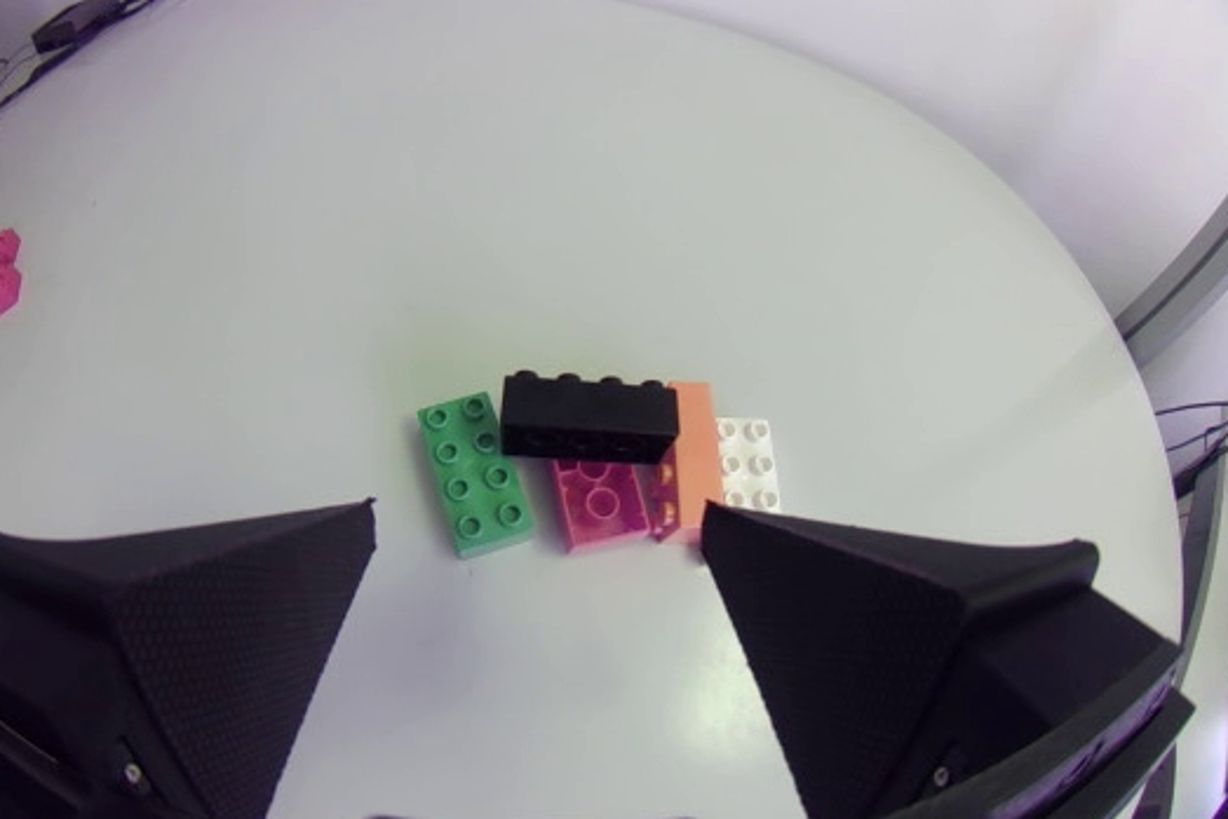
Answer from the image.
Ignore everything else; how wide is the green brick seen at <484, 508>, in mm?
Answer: 30 mm
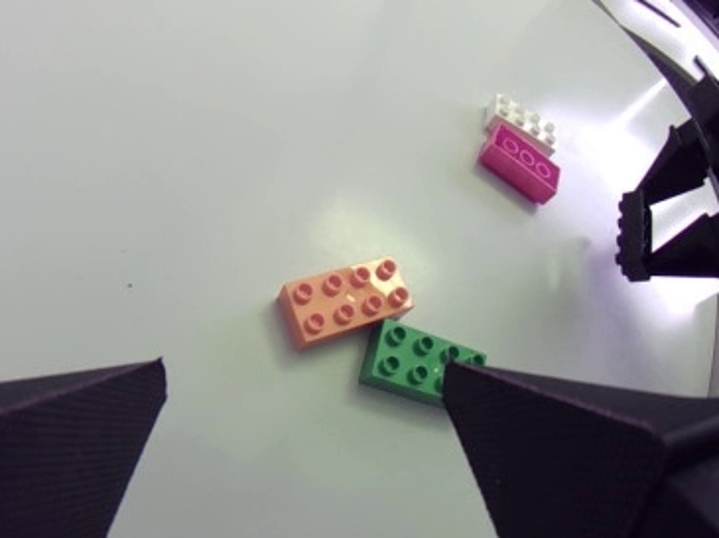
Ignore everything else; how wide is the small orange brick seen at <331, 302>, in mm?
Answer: 29 mm
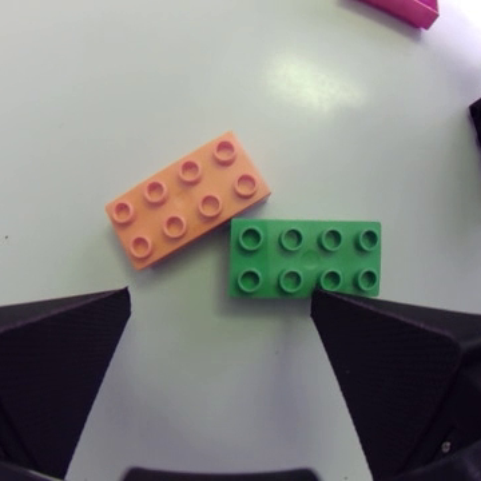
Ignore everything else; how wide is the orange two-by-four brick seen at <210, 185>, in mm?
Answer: 31 mm
